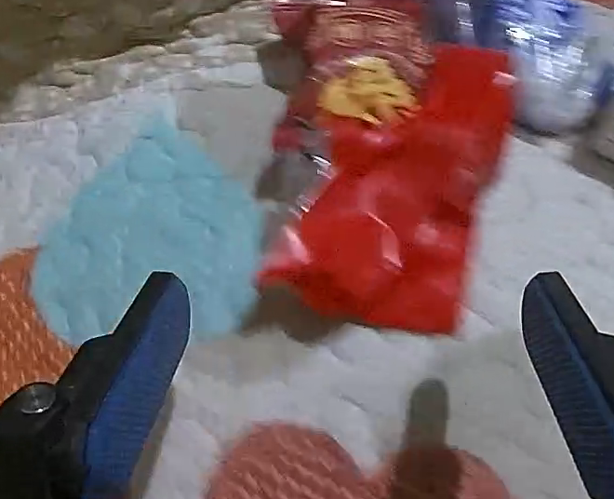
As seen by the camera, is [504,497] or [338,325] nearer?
[504,497]

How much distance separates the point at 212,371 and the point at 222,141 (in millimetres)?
88

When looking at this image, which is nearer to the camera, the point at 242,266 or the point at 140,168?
the point at 242,266

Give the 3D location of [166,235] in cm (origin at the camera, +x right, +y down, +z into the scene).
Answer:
(-4.9, -0.4, 19.9)

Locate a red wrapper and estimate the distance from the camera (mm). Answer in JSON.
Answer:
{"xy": [408, 220], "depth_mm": 161}

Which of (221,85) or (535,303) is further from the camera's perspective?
(221,85)

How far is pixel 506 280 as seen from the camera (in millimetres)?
177

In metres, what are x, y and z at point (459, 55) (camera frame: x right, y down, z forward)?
(0.049, -0.061, 0.170)

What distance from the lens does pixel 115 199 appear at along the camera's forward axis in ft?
0.685

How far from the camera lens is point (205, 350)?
0.179 meters

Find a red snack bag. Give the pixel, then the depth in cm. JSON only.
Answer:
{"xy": [353, 61], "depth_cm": 18.1}

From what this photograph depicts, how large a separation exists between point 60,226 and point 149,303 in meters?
0.118

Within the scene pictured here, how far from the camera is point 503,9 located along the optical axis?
0.607 feet

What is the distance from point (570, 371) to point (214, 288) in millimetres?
124

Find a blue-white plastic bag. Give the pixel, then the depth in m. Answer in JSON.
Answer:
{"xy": [539, 33], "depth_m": 0.182}

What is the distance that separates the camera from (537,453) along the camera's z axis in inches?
6.11

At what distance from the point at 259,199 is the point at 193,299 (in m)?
0.042

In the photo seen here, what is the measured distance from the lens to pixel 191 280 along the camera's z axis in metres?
0.190

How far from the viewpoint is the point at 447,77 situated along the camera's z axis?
169 mm

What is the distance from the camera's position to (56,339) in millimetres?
187
